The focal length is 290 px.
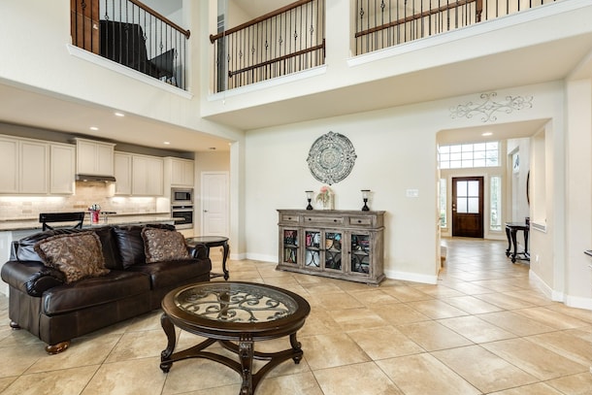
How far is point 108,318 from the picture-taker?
247 centimetres

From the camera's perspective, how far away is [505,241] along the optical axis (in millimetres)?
8295

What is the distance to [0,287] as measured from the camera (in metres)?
3.58

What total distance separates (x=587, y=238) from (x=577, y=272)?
1.28ft

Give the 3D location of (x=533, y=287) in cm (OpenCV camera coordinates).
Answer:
(321, 122, 387)

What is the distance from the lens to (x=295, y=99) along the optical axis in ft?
13.2

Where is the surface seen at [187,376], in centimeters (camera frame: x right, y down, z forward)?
(-72, 119, 189)

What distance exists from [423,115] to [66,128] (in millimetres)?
6059

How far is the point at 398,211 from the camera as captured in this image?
4317 mm

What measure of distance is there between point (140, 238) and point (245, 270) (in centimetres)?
188

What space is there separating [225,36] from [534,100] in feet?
15.2

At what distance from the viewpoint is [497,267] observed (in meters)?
5.09

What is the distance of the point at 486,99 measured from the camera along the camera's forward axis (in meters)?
3.74

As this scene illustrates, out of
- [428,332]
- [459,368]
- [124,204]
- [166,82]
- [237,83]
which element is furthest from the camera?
[124,204]

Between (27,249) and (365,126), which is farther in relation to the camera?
(365,126)

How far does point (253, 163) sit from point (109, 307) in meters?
3.70

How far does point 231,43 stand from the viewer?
17.3 feet

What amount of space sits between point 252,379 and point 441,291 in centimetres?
293

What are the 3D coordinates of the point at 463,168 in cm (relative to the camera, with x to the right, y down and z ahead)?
(542, -94, 927)

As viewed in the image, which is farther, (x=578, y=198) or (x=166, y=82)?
(x=166, y=82)

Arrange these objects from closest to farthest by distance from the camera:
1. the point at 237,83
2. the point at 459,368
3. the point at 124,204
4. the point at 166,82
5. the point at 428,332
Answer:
the point at 459,368 → the point at 428,332 → the point at 166,82 → the point at 237,83 → the point at 124,204

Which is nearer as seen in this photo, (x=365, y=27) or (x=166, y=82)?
(x=166, y=82)

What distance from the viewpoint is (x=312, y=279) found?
429 cm
